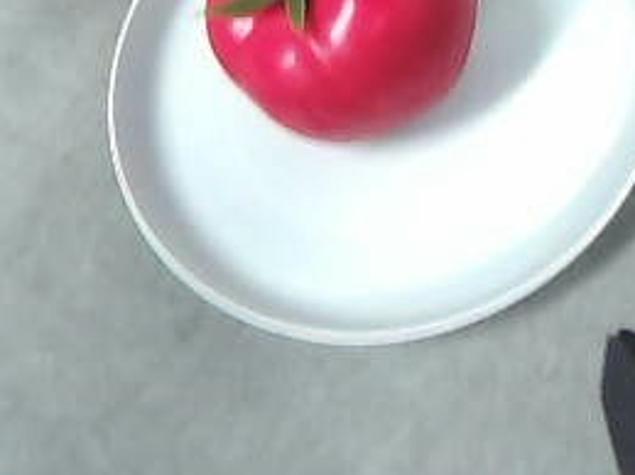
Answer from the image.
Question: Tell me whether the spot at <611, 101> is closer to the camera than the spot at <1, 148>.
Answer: yes

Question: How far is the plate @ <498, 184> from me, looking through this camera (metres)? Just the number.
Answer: 0.348

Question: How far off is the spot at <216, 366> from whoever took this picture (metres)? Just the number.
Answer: 0.360

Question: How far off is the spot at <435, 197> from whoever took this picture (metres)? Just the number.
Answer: 0.353

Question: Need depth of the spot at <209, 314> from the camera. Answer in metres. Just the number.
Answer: 0.366

